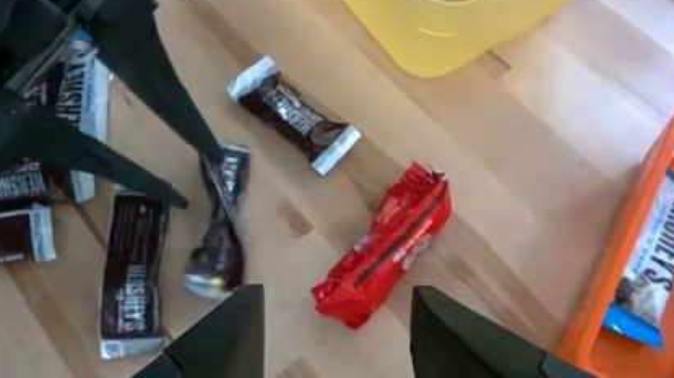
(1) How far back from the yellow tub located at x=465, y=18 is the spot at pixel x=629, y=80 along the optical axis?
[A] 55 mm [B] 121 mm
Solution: A
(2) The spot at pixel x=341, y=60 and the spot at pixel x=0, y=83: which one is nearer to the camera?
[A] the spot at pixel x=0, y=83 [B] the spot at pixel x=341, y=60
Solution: A
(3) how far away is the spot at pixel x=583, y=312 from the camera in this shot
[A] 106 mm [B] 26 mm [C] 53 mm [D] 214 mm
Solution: D
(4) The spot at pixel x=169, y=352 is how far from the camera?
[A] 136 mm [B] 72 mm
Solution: B
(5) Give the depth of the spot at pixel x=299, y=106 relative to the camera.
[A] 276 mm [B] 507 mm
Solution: A
